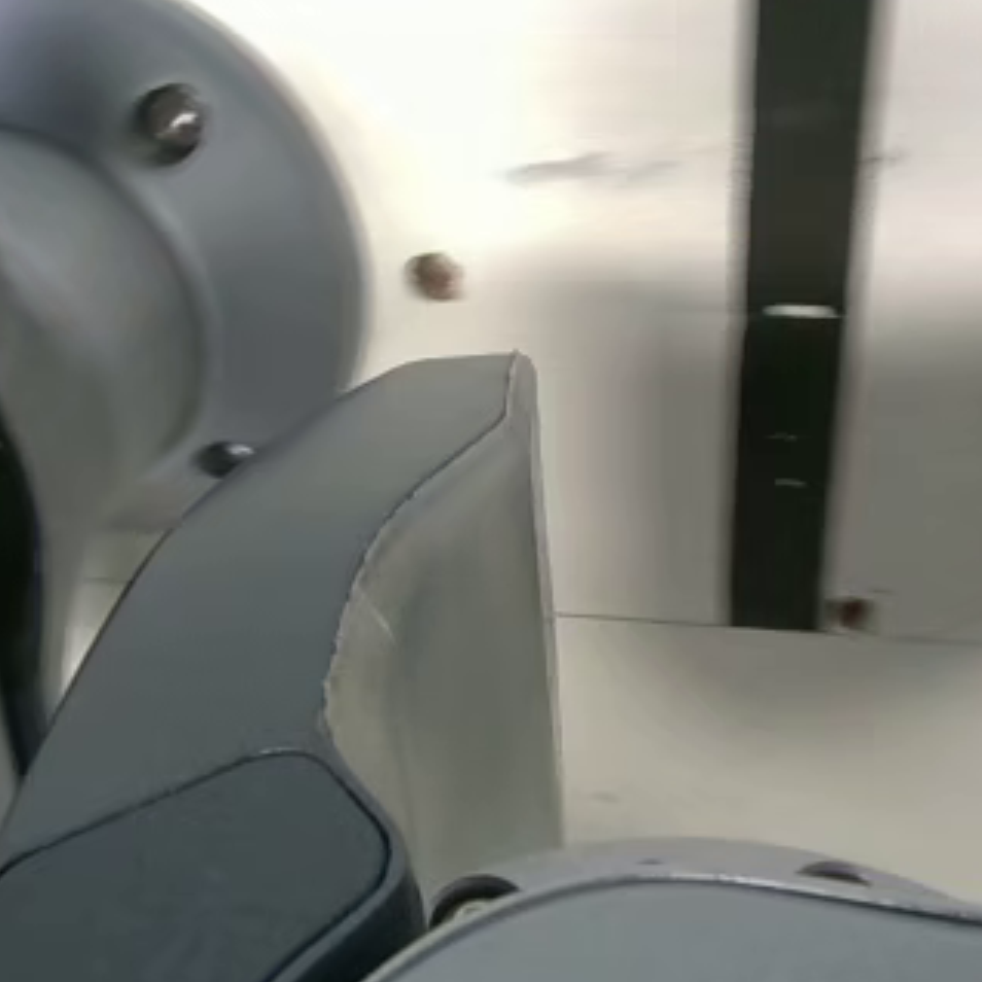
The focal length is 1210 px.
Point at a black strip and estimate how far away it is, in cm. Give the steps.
Position in the image: (819, 168)
Edges: (744, 184), (861, 193)
Apparent span = √((861 − 744)² + (193 − 184)²) = 117 px
Real span ≈ 1.9 cm
Depth = focal length × real span ÷ apparent span = 1210 × 1.9 ÷ 117 = 19.6 cm
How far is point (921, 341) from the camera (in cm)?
20.3
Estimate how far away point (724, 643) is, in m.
0.24
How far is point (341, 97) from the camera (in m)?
0.20
